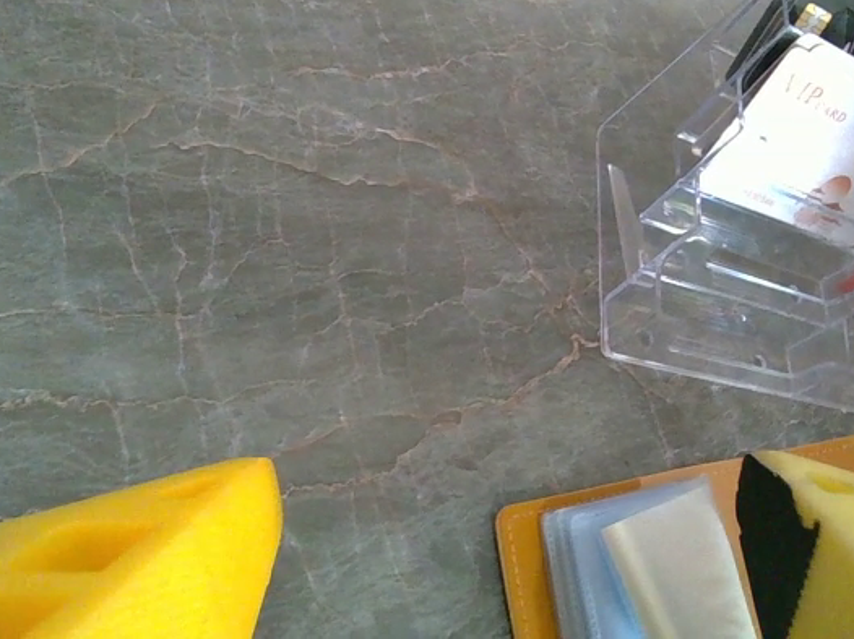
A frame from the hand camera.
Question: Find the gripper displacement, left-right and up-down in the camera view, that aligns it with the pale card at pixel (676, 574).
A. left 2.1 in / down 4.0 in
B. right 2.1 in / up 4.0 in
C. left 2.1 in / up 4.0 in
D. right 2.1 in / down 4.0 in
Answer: D.

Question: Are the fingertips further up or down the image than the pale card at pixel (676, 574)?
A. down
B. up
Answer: B.

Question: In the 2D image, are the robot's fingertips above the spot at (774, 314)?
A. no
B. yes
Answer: A.

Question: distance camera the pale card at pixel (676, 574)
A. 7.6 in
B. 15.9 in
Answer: A.

